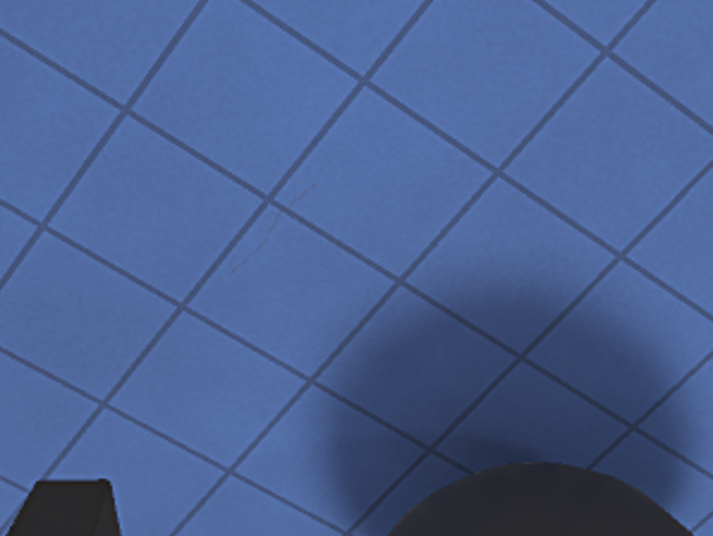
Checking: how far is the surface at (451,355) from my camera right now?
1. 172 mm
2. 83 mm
1
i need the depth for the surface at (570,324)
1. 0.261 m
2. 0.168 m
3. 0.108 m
2
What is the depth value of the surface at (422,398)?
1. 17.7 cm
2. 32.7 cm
1
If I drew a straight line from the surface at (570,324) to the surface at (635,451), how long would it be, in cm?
2.6 cm
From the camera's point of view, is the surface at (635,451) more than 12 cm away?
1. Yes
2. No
1
